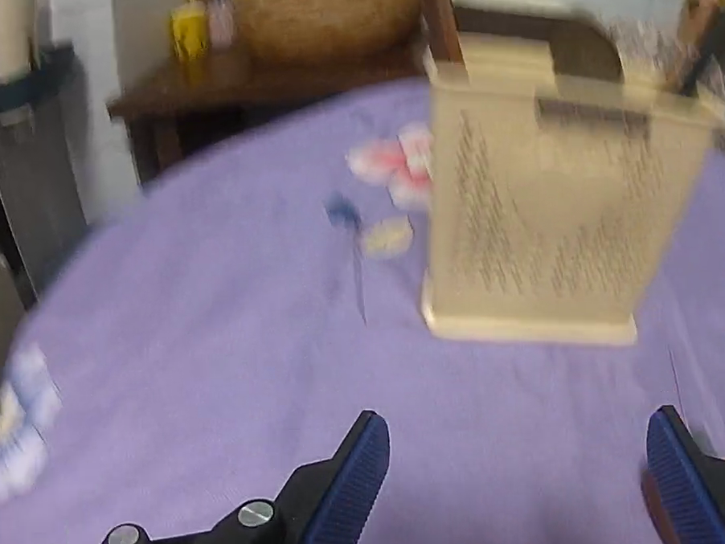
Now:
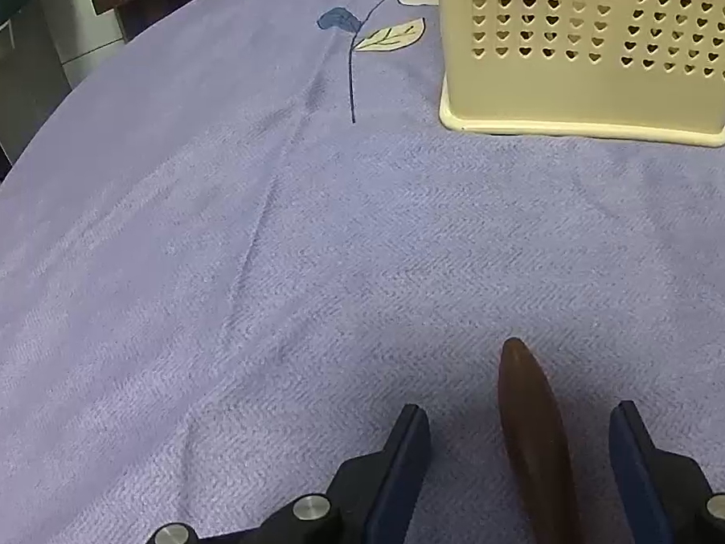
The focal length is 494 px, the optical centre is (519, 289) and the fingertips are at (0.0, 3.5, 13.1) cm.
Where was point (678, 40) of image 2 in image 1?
[592, 272]
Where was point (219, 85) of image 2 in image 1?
[253, 263]
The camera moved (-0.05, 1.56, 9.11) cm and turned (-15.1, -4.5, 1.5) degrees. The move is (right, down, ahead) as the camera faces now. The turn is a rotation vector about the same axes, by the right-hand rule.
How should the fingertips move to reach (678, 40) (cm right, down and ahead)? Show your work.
Same point in image 1: (592, 272)
Lens distortion: too large to triangulate
Depth ≈ 16.5 cm
Right of the camera ≈ 6.1 cm
Down from the camera ≈ -9.5 cm
From the fingertips = (right, down, depth) − fingertips = (6.1, -9.5, 16.5) − (0.0, 3.5, 13.1) = (6.1, -13.0, 3.4) cm
Is that point where the fingertips would close? no
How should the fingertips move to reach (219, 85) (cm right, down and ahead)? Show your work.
Same point in image 1: (253, 263)
Lens distortion: too large to triangulate
Depth ≈ 21.7 cm
Right of the camera ≈ -16.4 cm
Down from the camera ≈ -11.2 cm
From the fingertips = (right, down, depth) − fingertips = (-16.4, -11.2, 21.7) − (0.0, 3.5, 13.1) = (-16.4, -14.7, 8.6) cm
Is that point where the fingertips would close? no
